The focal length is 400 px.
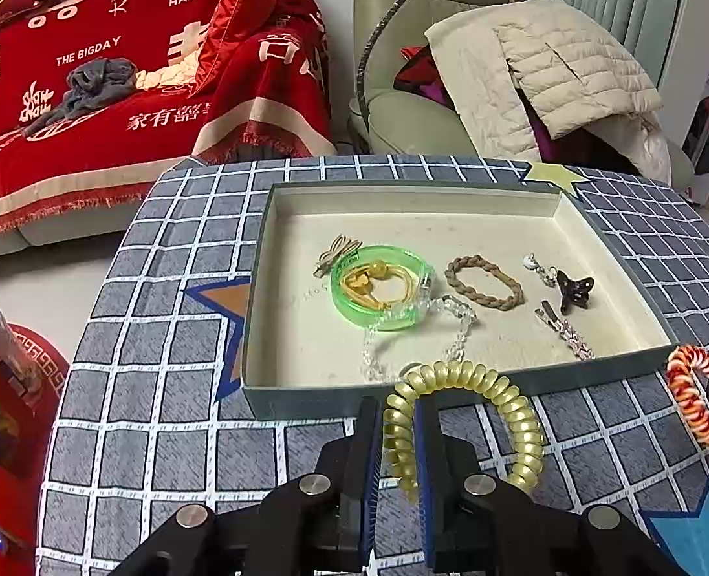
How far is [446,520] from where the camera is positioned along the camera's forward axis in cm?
7.1

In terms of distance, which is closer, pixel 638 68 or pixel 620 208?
pixel 620 208

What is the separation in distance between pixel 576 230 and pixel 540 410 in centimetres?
21.1

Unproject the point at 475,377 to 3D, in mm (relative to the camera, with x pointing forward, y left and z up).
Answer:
(129, -41, -30)

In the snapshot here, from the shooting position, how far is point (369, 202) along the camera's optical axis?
1.213ft

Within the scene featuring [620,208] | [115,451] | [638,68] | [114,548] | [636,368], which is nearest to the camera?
[114,548]

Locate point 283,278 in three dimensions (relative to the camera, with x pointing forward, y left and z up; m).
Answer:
(0.305, 0.055, 0.008)

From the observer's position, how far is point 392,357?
9.94 inches

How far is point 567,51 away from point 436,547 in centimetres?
84.1

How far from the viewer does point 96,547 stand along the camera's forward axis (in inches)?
5.95

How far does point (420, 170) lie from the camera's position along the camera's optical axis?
446mm

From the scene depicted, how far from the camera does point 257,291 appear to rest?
261mm

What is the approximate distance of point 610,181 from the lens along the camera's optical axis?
0.480 metres

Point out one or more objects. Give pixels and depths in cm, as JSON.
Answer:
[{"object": "gold coil", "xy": [517, 412], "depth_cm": 12.2}]

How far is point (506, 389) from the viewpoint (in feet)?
0.414

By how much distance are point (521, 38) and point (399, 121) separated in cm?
31.7

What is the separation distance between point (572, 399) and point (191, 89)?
1.181 metres

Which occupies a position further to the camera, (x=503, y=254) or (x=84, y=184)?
(x=84, y=184)
